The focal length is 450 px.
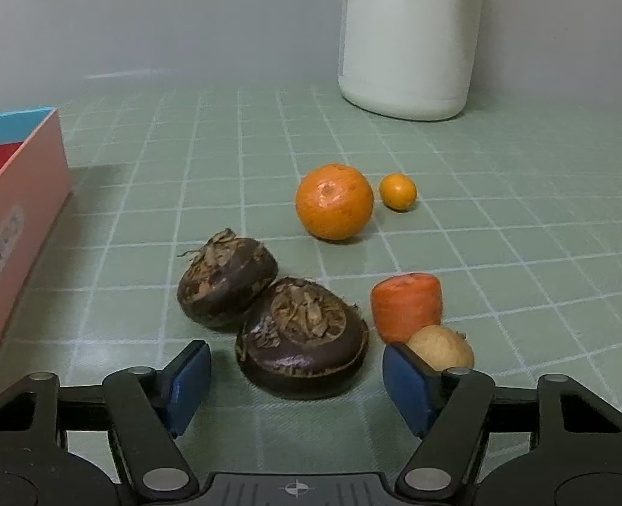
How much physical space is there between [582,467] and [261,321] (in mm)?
115

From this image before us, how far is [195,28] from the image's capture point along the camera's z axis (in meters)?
0.424

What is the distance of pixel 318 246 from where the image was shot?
23.1cm

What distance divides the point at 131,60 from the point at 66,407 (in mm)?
450

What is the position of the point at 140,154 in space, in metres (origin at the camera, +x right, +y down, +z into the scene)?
(-0.126, -0.073, 0.309)

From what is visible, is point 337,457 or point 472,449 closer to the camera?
point 472,449

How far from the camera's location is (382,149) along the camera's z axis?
13.06 inches

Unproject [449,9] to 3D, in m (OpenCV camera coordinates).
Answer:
(0.117, -0.202, 0.320)

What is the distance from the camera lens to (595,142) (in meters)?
0.399

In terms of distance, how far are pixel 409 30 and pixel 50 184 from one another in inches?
11.62

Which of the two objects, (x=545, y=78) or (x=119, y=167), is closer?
(x=119, y=167)

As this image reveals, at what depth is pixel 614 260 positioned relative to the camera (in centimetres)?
23.4

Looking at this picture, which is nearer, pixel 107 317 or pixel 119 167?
pixel 107 317

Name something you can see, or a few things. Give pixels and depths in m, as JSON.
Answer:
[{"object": "table", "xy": [537, 249], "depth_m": 0.239}]

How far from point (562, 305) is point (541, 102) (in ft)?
1.317

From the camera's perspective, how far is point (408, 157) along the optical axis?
0.323 m

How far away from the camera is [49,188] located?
0.224 metres

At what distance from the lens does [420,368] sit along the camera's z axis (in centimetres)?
11.5
